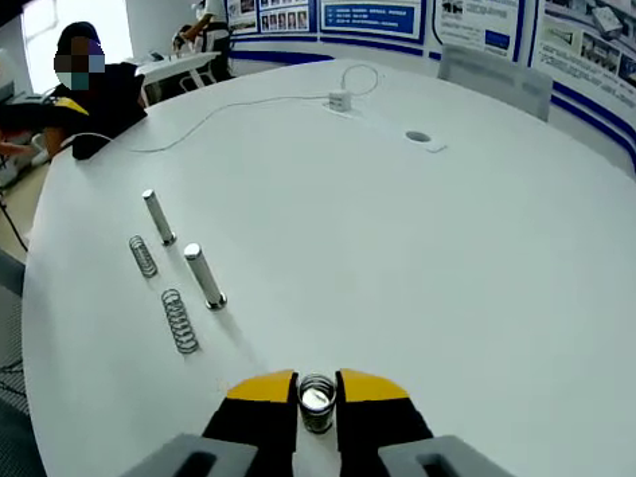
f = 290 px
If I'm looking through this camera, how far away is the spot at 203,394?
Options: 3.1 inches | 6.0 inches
6.0 inches
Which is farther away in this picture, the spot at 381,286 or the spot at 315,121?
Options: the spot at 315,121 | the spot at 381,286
the spot at 315,121
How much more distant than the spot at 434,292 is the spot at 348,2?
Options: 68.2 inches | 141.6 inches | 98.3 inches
68.2 inches
